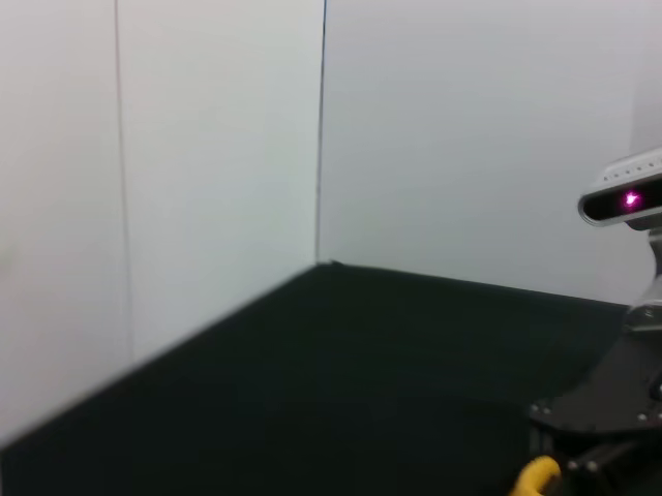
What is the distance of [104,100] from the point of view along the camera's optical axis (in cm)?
49.3

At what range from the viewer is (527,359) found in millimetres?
655

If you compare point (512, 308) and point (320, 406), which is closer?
point (320, 406)

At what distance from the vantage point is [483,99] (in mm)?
785

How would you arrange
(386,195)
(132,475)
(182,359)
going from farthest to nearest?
(386,195) > (182,359) > (132,475)

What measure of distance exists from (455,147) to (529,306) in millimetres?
224

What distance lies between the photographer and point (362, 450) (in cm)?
48.5

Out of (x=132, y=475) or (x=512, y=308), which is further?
(x=512, y=308)

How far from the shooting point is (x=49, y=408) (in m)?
0.504

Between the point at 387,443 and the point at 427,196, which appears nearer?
the point at 387,443

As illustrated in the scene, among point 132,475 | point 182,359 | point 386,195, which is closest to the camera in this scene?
point 132,475

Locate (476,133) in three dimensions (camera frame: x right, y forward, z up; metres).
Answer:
(0.192, 0.797, 0.148)

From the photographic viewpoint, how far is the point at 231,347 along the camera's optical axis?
0.642m

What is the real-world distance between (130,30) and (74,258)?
0.615ft

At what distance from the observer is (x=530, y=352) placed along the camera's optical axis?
67.0 cm

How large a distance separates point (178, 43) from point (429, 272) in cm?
45.3

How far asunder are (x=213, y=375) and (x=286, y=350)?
8.6 cm

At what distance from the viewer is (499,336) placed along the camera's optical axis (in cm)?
70.8

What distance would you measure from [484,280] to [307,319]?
0.261 metres

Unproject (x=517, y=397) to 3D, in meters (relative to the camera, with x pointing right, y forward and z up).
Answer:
(0.176, 0.577, -0.133)

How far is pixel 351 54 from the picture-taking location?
82.2 cm

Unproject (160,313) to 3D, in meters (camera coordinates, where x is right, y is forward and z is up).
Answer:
(-0.157, 0.609, -0.061)

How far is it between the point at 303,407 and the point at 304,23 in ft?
1.515
